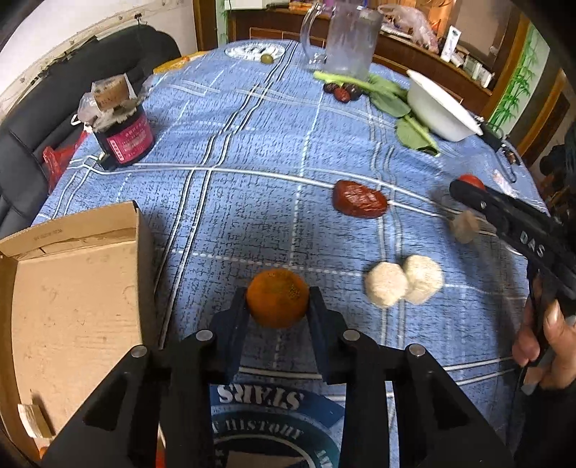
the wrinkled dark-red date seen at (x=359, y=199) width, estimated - 2.5cm.
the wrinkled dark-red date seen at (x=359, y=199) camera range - 15.1cm.
